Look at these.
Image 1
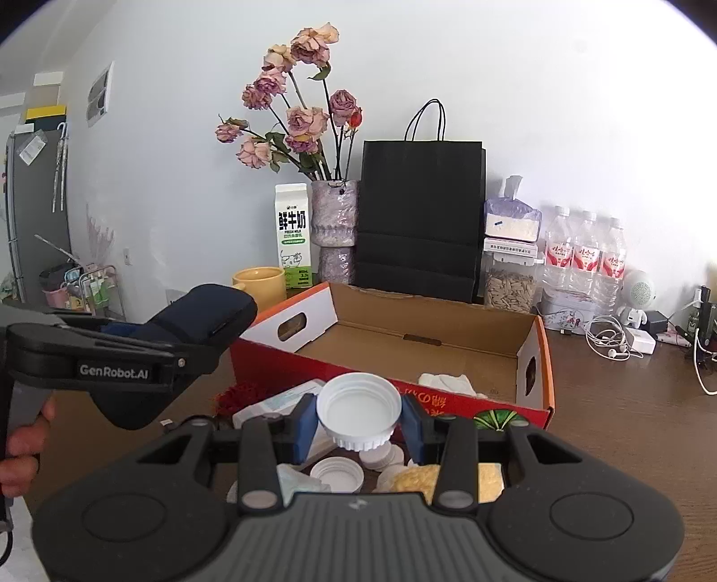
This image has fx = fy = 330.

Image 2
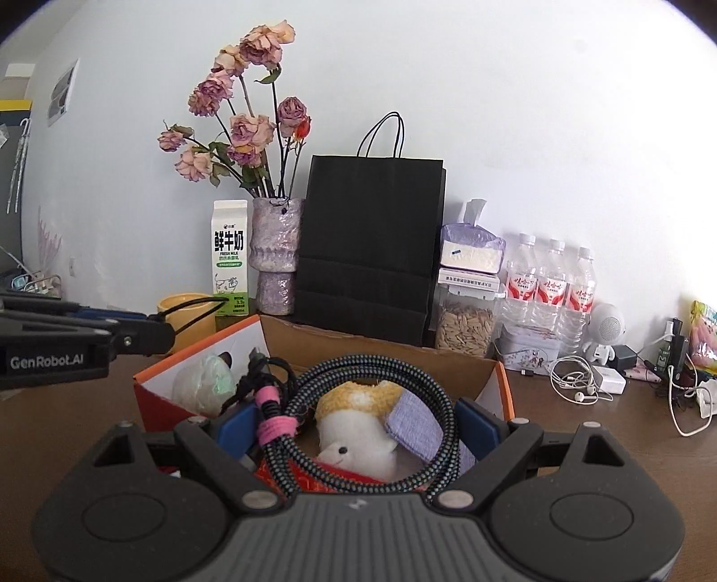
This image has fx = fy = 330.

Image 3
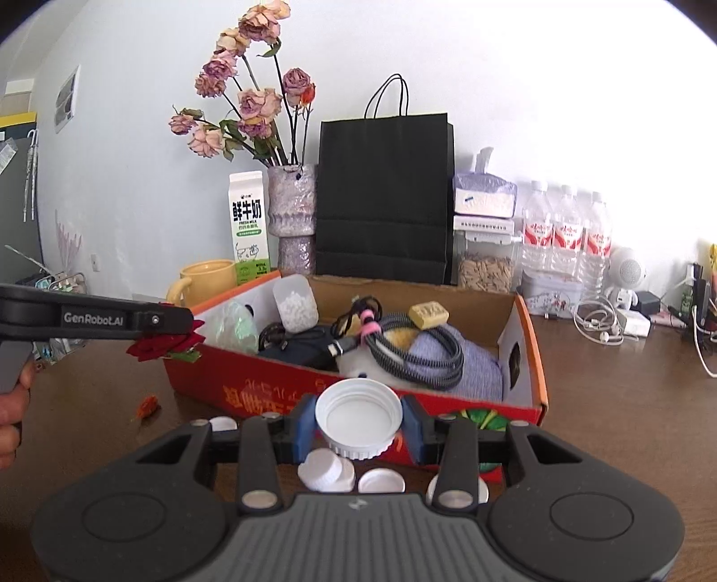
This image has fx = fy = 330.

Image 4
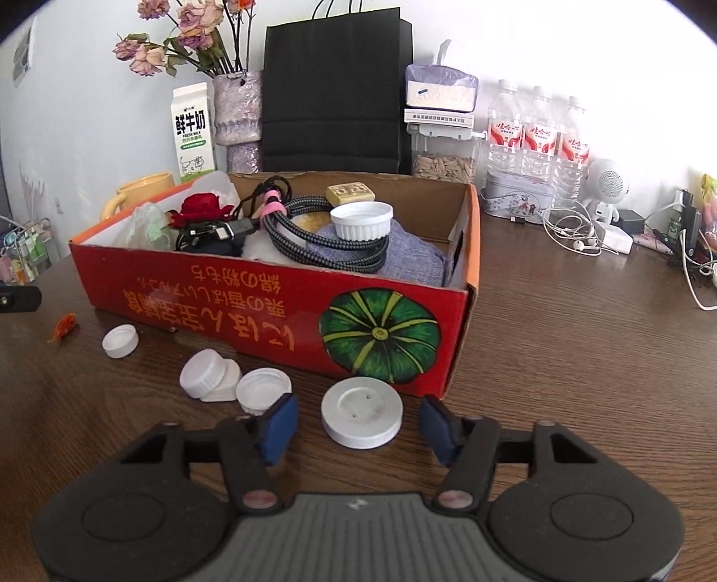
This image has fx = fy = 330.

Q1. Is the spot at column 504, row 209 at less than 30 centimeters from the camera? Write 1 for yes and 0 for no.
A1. 0

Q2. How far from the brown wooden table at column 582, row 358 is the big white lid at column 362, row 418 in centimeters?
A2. 16.5 centimeters.

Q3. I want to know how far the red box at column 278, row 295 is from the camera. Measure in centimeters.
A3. 15.8 centimeters.

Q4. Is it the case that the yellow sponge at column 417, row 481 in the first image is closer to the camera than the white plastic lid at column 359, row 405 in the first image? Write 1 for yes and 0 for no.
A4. 0

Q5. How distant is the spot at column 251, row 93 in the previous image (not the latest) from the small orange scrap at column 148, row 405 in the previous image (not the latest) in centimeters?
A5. 51.6 centimeters.

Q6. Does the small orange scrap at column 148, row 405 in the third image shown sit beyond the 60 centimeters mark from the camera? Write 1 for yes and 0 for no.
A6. 0

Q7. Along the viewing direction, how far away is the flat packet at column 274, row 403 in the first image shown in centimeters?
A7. 24.1 centimeters.

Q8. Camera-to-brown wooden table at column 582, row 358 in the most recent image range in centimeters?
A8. 19.8 centimeters.

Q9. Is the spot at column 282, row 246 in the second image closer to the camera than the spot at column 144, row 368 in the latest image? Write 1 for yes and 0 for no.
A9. 0

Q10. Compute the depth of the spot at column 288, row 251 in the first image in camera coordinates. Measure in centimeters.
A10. 69.8 centimeters.

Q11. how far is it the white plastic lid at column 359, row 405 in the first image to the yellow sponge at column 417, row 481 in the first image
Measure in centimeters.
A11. 6.4 centimeters.

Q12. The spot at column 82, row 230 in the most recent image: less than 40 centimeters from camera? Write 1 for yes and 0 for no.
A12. 0

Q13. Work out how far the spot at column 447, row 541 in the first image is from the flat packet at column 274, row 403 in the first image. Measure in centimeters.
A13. 21.3 centimeters.

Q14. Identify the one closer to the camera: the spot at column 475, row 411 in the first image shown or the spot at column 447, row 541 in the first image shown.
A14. The spot at column 447, row 541 in the first image shown.

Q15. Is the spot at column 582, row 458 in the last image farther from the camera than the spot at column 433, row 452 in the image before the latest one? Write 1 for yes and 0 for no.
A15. 0

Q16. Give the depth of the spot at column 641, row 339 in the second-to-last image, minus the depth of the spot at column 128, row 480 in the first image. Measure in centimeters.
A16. 34.5 centimeters.

